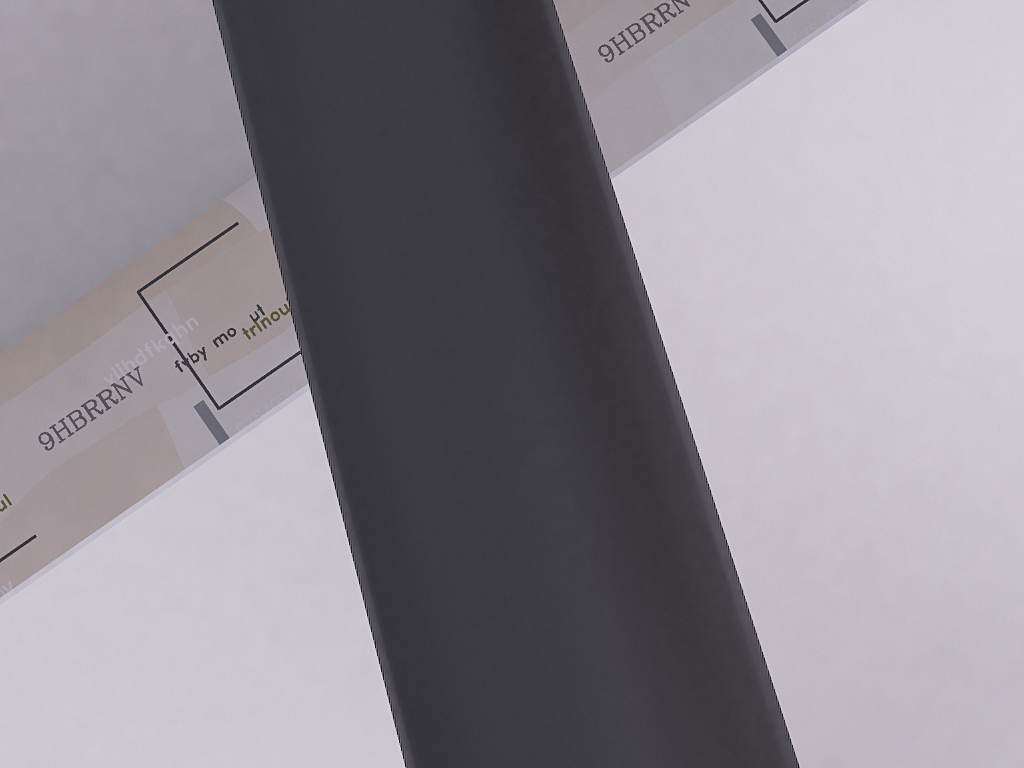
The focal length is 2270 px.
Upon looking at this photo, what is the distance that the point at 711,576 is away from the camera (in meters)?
0.44

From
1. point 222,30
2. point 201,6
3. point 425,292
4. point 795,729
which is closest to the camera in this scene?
point 425,292

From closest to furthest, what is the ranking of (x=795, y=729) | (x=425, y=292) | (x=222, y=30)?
(x=425, y=292) → (x=222, y=30) → (x=795, y=729)

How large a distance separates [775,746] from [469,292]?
105 millimetres

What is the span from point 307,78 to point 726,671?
0.496 feet

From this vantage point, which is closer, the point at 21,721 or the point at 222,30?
the point at 222,30

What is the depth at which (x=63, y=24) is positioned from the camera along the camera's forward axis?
961 millimetres

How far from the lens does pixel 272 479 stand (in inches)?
25.52

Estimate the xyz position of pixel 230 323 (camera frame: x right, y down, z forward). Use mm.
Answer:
(-173, -37, 1392)

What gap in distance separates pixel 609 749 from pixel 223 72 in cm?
80.7

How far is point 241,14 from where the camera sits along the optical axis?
49.2cm

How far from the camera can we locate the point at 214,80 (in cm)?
116.8

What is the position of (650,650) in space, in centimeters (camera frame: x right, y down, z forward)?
(2.6, 4.9, 41.8)

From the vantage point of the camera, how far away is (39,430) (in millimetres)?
1387

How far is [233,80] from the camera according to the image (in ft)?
1.66

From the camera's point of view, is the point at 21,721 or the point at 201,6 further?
the point at 201,6

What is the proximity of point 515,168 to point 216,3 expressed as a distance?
0.10 meters

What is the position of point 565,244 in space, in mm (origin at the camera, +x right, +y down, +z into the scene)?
(11, -28, 454)

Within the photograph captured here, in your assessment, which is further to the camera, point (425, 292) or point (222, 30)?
point (222, 30)

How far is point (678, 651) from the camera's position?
0.42m

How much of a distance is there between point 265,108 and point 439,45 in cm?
4.2

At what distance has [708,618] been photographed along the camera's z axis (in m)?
0.43

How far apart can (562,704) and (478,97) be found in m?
0.13
